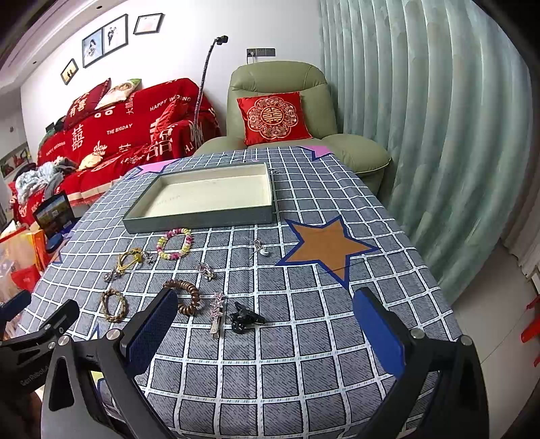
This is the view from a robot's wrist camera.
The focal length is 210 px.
Measured from the camera, point (280, 149) sits behind point (193, 329) by 0.477 m.
The estimated depth of point (331, 123) from the camera is 1.268 m.
The camera sees point (436, 271) at a depth of 0.608 m.
Along the camera's viewing axis, point (272, 176) is 0.508 m out.
From the lens, point (365, 111) is about 1.010 m away.
A string stretched from point (365, 111) to point (278, 178) would measure 0.985 m.
Measured point to point, point (280, 149) and point (272, 176) are 0.233 m apart.
